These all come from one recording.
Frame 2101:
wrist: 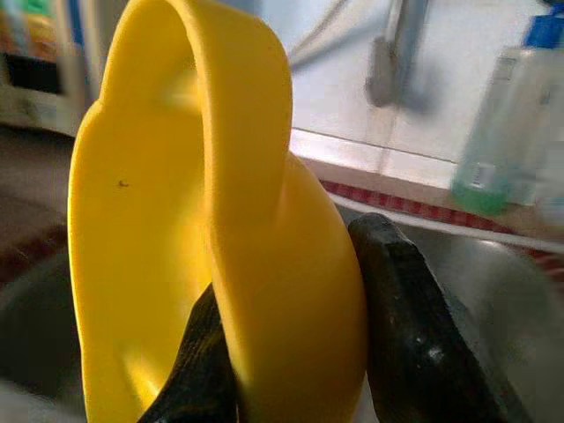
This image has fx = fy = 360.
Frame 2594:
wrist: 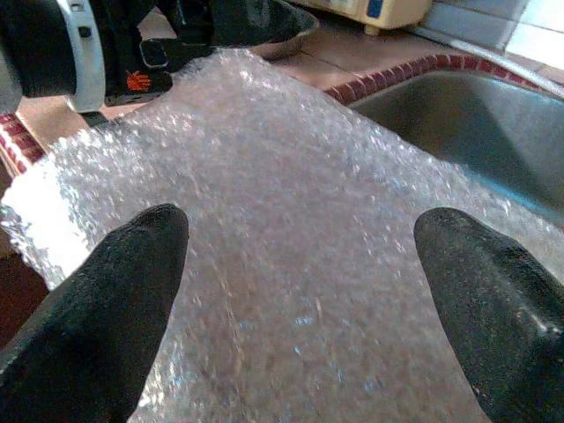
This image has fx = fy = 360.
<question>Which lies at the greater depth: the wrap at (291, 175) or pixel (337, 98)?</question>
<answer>pixel (337, 98)</answer>
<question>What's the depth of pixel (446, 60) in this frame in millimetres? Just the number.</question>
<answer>433</answer>
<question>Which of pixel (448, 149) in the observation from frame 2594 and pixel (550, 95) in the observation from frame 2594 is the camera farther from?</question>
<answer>pixel (448, 149) in the observation from frame 2594</answer>
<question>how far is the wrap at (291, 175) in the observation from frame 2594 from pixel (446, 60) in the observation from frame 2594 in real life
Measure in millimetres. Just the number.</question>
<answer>368</answer>
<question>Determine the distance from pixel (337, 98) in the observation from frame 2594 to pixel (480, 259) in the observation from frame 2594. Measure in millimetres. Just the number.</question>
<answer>277</answer>
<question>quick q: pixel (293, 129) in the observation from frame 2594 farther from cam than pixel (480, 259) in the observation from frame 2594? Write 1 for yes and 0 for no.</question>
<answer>1</answer>
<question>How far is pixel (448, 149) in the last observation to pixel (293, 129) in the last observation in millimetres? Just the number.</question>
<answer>358</answer>
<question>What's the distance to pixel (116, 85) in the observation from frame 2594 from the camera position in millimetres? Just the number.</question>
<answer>177</answer>
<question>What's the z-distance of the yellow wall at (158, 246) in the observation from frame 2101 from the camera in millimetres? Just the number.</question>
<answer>147</answer>
